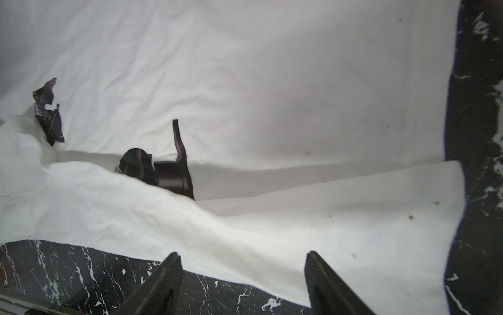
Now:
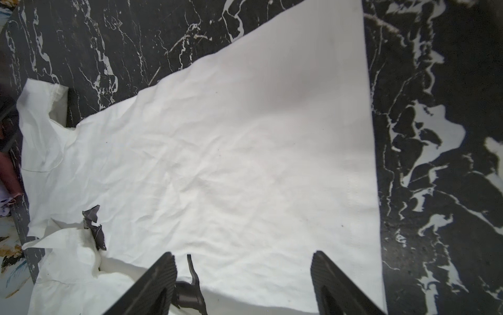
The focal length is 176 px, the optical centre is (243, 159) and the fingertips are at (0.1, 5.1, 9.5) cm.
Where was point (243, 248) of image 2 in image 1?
[251, 91]
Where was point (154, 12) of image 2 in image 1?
out of view
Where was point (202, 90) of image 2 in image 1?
out of view
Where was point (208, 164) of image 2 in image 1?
out of view
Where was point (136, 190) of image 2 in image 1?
[107, 39]
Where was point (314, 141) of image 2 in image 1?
out of view
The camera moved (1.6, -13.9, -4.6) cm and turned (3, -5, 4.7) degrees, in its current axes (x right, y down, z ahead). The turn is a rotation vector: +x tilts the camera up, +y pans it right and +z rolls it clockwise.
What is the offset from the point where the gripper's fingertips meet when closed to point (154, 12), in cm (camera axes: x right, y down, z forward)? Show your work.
In image 1: out of view, so can't triangulate
Depth ≈ 19.9 cm
Right of the camera ≈ -10.1 cm
Down from the camera ≈ -15.5 cm
Offset = (right, down, depth) - fingertips = (-10.1, -15.5, 19.9) - (0.1, 5.1, 9.5) = (-10.2, -20.6, 10.4) cm
Between the fingers? no
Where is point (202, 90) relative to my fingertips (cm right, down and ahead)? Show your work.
In image 1: out of view, so can't triangulate
Depth ≈ 18.8 cm
Right of the camera ≈ -4.4 cm
Down from the camera ≈ -6.9 cm
Offset = (right, down, depth) - fingertips = (-4.4, -6.9, 18.8) - (0.1, 5.1, 9.5) = (-4.5, -12.0, 9.3) cm
Between the fingers? no
